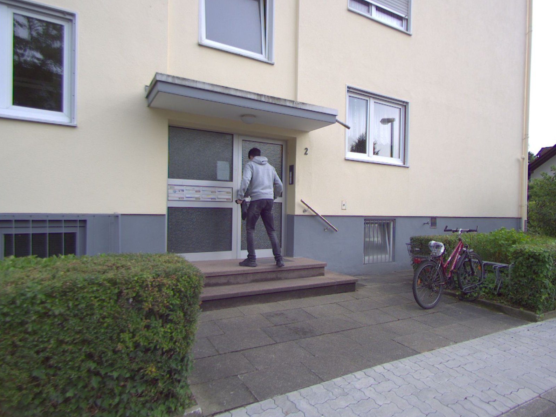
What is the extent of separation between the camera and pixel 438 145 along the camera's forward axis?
26.5 ft

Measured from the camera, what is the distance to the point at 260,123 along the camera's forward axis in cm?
579

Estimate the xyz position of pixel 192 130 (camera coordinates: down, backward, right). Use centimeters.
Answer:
(-128, -596, -147)

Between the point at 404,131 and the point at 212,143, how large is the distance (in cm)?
434

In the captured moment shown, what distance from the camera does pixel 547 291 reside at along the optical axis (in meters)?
4.62

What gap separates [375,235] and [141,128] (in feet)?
16.3

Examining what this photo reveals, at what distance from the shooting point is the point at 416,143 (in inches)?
303

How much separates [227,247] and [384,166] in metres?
3.69

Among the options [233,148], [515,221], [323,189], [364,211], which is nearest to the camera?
[233,148]

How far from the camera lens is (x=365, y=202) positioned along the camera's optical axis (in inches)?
274

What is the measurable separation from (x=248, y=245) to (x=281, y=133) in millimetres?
2059

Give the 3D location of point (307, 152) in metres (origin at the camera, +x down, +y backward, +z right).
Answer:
(-0.96, -6.20, 0.52)

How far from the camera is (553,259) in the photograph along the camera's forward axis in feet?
15.3

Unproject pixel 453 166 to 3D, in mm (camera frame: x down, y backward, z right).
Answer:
(-1001, -8394, 4320)

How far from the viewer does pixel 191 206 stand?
544cm

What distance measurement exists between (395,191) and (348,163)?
1420 mm

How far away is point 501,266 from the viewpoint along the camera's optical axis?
573cm

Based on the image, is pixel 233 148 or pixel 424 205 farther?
pixel 424 205

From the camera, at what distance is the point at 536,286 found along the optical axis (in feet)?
14.9

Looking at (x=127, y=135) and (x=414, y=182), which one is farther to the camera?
(x=414, y=182)

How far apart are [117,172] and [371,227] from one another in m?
4.92

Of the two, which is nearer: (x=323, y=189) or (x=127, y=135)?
(x=127, y=135)

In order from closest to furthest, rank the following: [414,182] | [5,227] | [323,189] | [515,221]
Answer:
[5,227]
[323,189]
[414,182]
[515,221]
